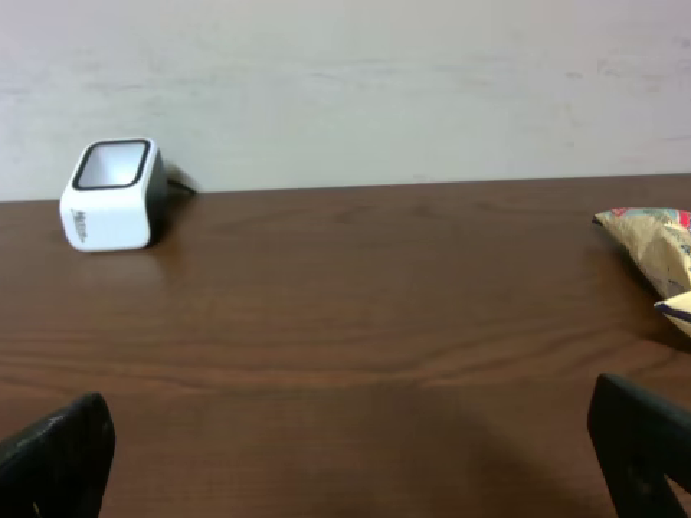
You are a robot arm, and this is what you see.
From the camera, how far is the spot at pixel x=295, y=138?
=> 0.554 meters.
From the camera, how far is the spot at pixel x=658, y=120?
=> 0.536 meters.
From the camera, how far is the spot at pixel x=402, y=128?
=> 0.545 meters.
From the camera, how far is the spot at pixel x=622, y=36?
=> 0.492 meters.
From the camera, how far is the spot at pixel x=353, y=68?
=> 0.512 meters.
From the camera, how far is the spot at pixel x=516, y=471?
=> 0.260 meters.
